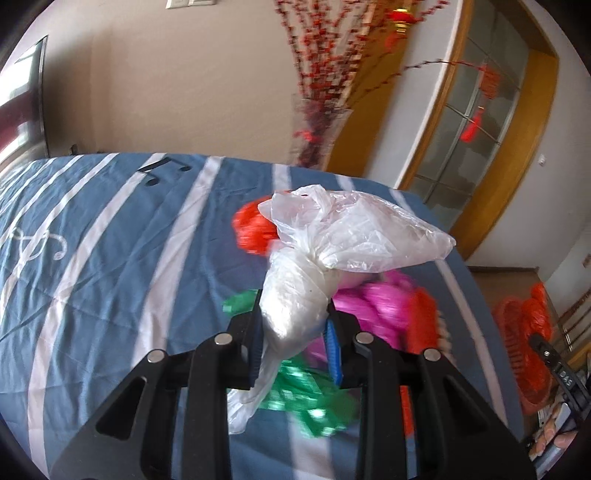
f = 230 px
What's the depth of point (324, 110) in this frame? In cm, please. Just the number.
41.7
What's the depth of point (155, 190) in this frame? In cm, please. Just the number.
30.5
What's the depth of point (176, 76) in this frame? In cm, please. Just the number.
55.2
